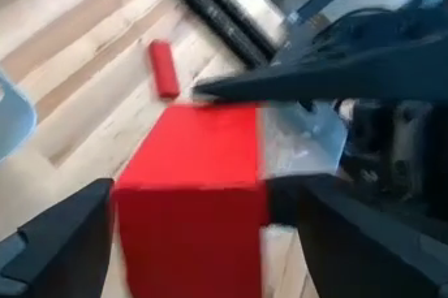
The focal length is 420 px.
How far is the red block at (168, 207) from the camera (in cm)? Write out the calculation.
Actual size ≈ 2.9 cm
Opposite edges: (115, 207), (266, 207)
Size in pixels = 266 − 115 = 151 px
Depth = focal length × actual size ÷ size in pixels = 420 × 2.9 ÷ 151 = 8.1 cm
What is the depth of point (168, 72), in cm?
52.2
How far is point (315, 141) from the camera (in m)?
0.635
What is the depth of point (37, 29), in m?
0.459
